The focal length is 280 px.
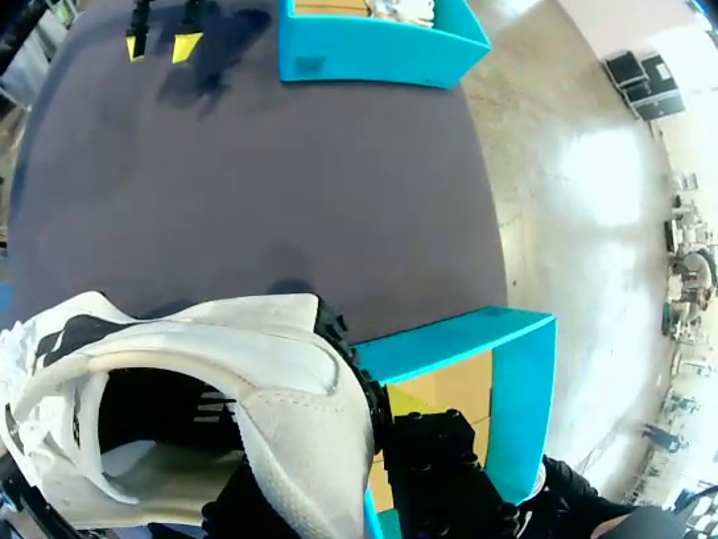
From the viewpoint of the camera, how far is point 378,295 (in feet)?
1.261

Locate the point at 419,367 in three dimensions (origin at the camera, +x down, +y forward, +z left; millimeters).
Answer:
(93, 248, -57)

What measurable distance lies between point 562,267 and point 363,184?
6.273ft

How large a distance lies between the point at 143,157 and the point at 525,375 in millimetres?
673

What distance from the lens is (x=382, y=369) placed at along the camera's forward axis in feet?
0.871

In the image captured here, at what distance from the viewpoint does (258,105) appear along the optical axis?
33.9 centimetres

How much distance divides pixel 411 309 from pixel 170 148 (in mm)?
429

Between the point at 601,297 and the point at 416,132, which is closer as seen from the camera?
the point at 416,132

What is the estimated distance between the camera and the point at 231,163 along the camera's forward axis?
332mm

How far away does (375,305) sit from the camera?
383mm

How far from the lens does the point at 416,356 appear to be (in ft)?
0.924

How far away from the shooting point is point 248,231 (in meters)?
0.340

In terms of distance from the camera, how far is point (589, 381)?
71.87 inches

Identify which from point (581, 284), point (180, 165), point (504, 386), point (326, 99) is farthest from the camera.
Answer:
point (581, 284)

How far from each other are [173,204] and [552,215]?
6.736 ft

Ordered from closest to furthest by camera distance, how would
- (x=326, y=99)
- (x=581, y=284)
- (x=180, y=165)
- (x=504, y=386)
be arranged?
(x=180, y=165), (x=326, y=99), (x=504, y=386), (x=581, y=284)

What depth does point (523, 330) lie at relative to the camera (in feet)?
0.936

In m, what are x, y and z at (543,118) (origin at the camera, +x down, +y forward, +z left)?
(-1.209, 1.585, -1.428)

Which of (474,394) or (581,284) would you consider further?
(581,284)

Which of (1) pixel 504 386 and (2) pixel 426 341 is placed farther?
(1) pixel 504 386

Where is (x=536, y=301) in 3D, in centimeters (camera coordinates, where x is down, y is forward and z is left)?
(19.6, 152.7, -114.9)

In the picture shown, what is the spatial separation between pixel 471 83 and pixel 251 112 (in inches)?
66.54

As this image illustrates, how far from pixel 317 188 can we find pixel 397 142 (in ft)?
0.485
